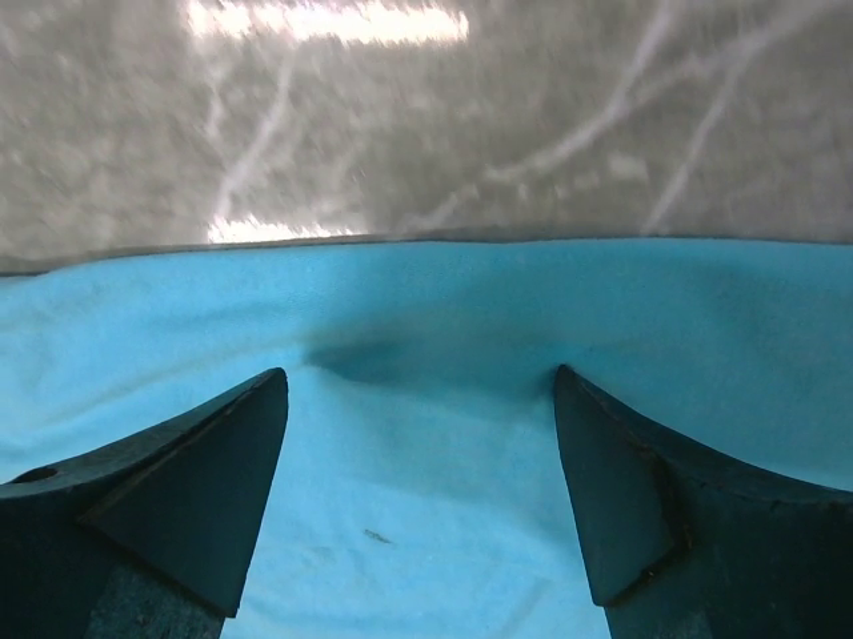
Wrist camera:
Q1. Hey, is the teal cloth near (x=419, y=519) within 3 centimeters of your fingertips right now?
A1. no

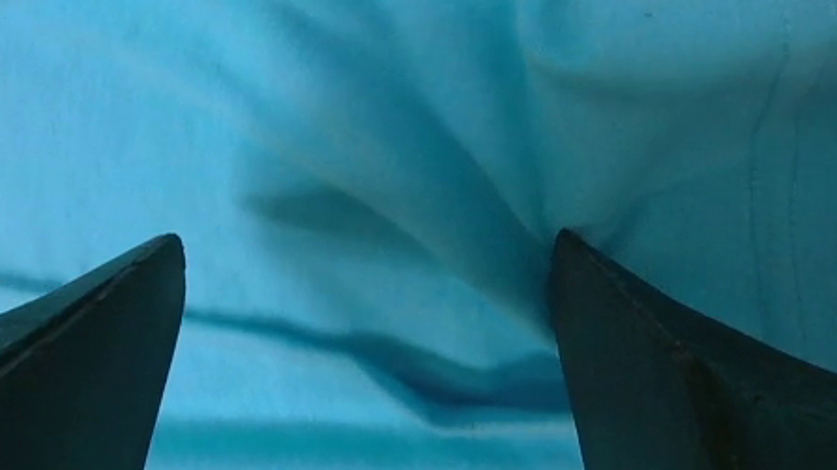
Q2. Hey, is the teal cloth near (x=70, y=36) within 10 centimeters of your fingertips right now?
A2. yes

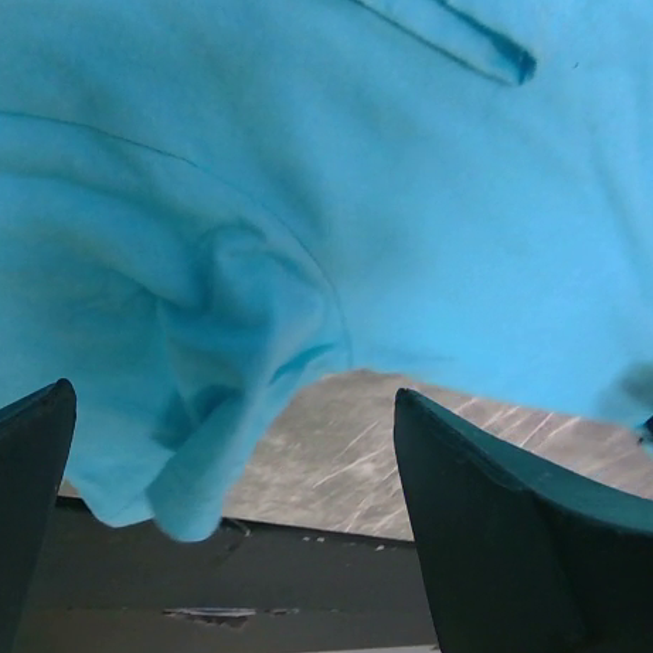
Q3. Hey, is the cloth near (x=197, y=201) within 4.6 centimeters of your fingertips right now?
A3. no

